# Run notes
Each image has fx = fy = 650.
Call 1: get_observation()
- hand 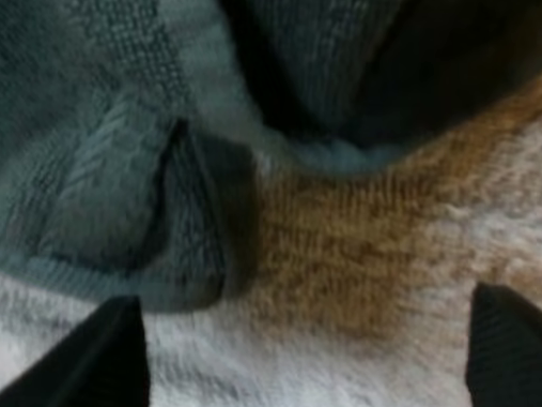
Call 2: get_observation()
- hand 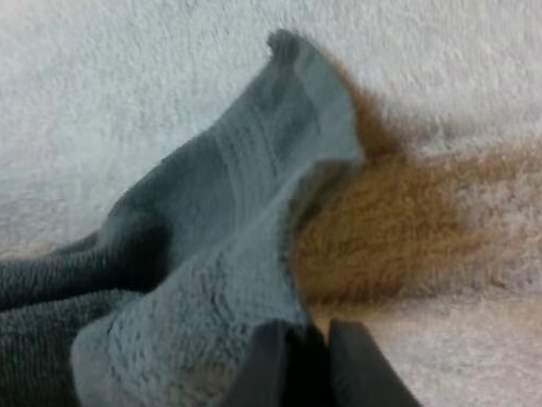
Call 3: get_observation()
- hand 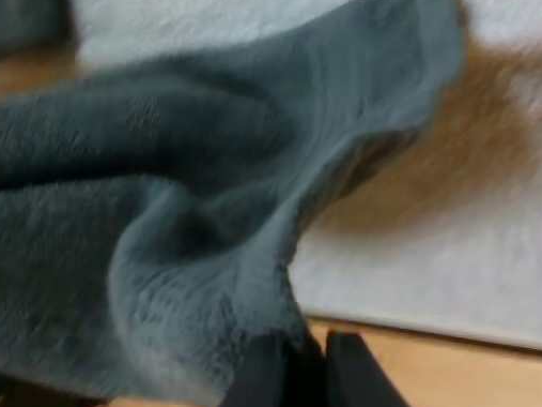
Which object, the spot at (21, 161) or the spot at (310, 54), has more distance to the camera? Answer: the spot at (310, 54)
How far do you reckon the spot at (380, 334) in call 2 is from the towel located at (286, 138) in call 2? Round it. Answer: around 11 cm
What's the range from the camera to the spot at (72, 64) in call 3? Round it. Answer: around 49 cm
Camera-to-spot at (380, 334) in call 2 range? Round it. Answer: around 32 cm
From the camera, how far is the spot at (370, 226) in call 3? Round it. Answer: around 36 cm
